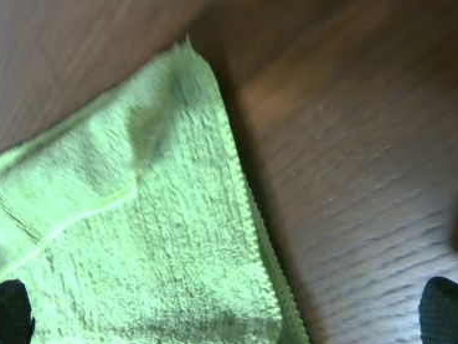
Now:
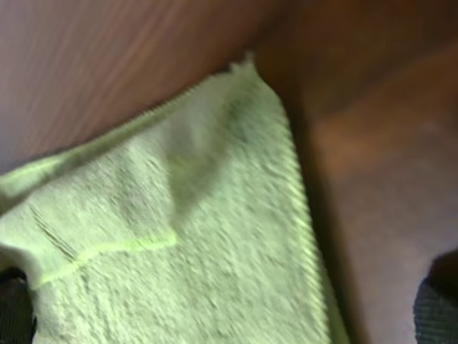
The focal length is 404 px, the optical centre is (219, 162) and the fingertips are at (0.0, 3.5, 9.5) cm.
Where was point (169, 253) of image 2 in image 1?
[128, 216]
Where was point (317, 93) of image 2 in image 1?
[240, 60]
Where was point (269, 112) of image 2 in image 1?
[204, 78]
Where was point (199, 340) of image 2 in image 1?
[157, 289]
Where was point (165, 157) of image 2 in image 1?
[123, 123]
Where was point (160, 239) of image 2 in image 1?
[122, 194]
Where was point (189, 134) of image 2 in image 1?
[142, 99]
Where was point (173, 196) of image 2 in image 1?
[132, 154]
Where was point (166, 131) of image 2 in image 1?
[122, 102]
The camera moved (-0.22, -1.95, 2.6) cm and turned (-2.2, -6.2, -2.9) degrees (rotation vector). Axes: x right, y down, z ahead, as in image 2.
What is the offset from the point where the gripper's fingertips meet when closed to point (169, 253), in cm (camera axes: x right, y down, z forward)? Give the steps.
In image 1: (128, 216)
Lens distortion: small
Corrected for the turn = (128, 216) rotated by (2.2, 6.2, 2.9) degrees = (171, 196)
Parallax in y = 196 − 253 = -57 px
Pixels from centre = 196 − 162 = 34 px
Depth = (focal length × move down − pixels from centre × move ahead) ÷ parallax = (404 × (-1.95) − 34 × 2.6) ÷ (-57) = (-787.8 − 88.4) ÷ (-57) = -876.2 ÷ (-57) = 15.4 cm
Right of the camera = (x − centre x) × depth ÷ focal length = (169 − 219) × 15.4 ÷ 404 = -1.9 cm
Down from the camera = (y − centre y) × depth ÷ focal length = (253 − 162) × 15.4 ÷ 404 = 3.5 cm
Offset = (right, down, depth) − fingertips = (-1.9, 3.5, 15.4) − (0.0, 3.5, 9.5) = (-1.9, 0.0, 5.9) cm
Between the fingers? no
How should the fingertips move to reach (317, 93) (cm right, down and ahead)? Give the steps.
In image 1: (240, 60)
Lens distortion: small
Corrected for the turn = (240, 60) rotated by (2.2, 6.2, 2.9) degrees = (290, 44)
Parallax in y = 44 − 93 = -49 px
Pixels from centre = 44 − 162 = -118 px
Depth = (focal length × move down − pixels from centre × move ahead) ÷ parallax = (404 × (-1.95) − (-118) × 2.6) ÷ (-49) = (-787.8 − (-306.8)) ÷ (-49) = -481 ÷ (-49) = 9.8 cm
Right of the camera = (x − centre x) × depth ÷ focal length = (317 − 219) × 9.8 ÷ 404 = 2.4 cm
Down from the camera = (y − centre y) × depth ÷ focal length = (93 − 162) × 9.8 ÷ 404 = -1.7 cm
Offset = (right, down, depth) − fingertips = (2.4, -1.7, 9.8) − (0.0, 3.5, 9.5) = (2.4, -5.2, 0.3) cm
Between the fingers? no
